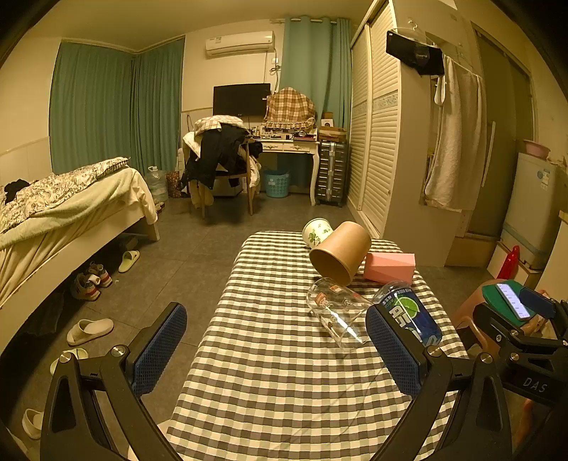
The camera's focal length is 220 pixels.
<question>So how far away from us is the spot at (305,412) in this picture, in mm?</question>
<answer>178 millimeters</answer>
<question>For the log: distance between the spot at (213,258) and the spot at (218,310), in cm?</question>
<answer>112.2 centimeters</answer>
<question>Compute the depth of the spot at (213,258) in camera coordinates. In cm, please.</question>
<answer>139.1 centimeters</answer>
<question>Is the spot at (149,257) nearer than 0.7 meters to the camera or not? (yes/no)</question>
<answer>No</answer>
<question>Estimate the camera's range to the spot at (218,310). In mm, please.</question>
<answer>315 millimeters</answer>
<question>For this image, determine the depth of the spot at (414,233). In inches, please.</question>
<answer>48.0 inches</answer>
